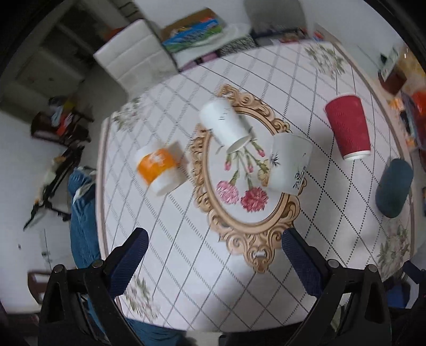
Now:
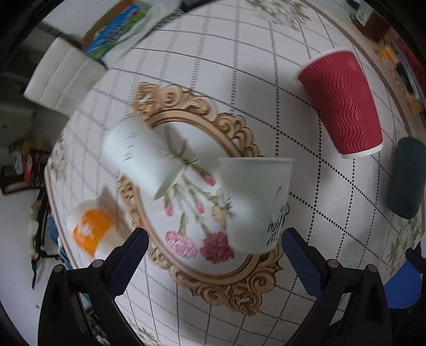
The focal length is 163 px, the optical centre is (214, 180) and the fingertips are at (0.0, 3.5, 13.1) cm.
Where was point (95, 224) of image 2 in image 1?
[166, 158]
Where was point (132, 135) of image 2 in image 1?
[226, 108]
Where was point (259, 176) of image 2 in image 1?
[295, 143]
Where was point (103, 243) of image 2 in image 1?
[164, 175]
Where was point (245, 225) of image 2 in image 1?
[283, 170]
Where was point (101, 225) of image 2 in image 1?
[168, 161]
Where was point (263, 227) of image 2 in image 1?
[293, 173]
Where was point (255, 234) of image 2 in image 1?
[288, 176]
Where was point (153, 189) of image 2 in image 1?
[230, 143]
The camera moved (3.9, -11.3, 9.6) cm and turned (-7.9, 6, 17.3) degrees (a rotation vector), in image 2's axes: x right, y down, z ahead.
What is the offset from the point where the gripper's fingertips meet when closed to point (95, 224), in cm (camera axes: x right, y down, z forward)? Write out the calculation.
Same point in image 1: (166, 158)
Lens distortion: too large to triangulate
Estimated depth ~ 19.1 cm
Right of the camera ~ -17.9 cm
Down from the camera ~ 6.5 cm
From the fingertips = (right, down, depth) - fingertips = (-17.9, 6.5, 19.1) - (0.0, 3.5, 13.1) = (-17.9, 3.0, 6.0) cm
Would closing now pinch that exact spot? no
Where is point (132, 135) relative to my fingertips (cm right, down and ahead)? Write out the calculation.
Same point in image 1: (226, 108)
Lens distortion: too large to triangulate
Estimated depth ~ 16.1 cm
Right of the camera ~ -9.2 cm
Down from the camera ~ -5.1 cm
From the fingertips = (right, down, depth) - fingertips = (-9.2, -5.1, 16.1) - (0.0, 3.5, 13.1) = (-9.2, -8.6, 3.0) cm
Would closing now pinch that exact spot? no
